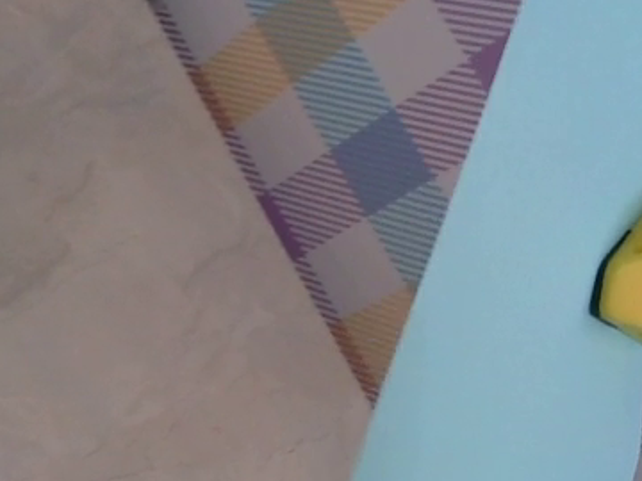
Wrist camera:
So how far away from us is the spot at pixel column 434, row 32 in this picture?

763 mm from the camera.

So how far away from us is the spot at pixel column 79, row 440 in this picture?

403 mm from the camera.

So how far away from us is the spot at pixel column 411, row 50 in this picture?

773 mm from the camera.

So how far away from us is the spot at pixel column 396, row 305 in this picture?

811 mm from the camera.

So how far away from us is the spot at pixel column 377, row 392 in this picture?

828 mm from the camera.

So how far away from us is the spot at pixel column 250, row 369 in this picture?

597 mm from the camera.

